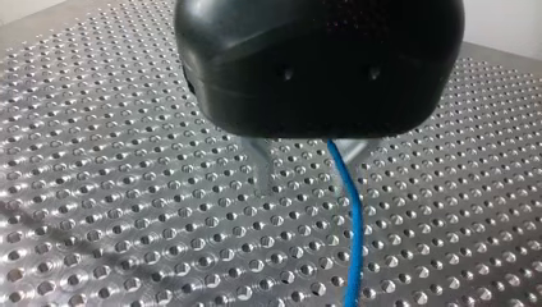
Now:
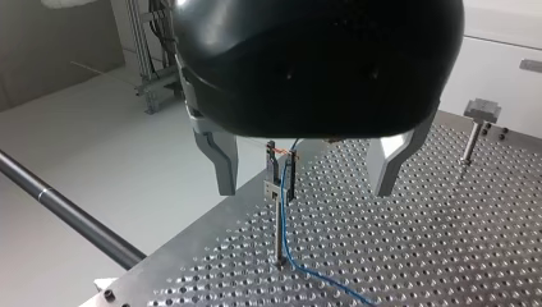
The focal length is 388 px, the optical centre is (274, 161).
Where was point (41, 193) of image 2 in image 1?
out of view
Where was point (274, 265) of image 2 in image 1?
out of view
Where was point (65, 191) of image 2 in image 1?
out of view
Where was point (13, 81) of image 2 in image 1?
out of view
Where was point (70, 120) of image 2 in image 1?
out of view
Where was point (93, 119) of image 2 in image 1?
out of view
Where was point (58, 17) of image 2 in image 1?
out of view
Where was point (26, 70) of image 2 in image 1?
out of view
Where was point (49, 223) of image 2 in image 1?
out of view
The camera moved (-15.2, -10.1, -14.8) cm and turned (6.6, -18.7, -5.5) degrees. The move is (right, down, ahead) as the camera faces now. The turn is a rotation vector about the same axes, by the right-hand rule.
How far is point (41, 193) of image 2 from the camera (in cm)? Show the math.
Same point in image 1: out of view, so can't triangulate
Estimated depth ≈ 61.4 cm
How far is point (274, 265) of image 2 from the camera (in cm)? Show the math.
Same point in image 1: out of view, so can't triangulate
Estimated depth ≈ 46.7 cm
